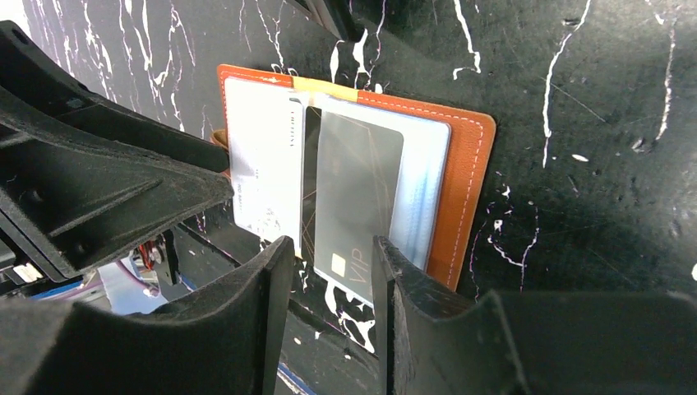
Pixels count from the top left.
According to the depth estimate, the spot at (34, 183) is 0.147 metres from the camera.
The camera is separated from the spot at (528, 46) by 0.111 metres.
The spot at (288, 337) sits 0.270 metres from the camera.
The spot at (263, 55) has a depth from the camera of 0.191 metres.
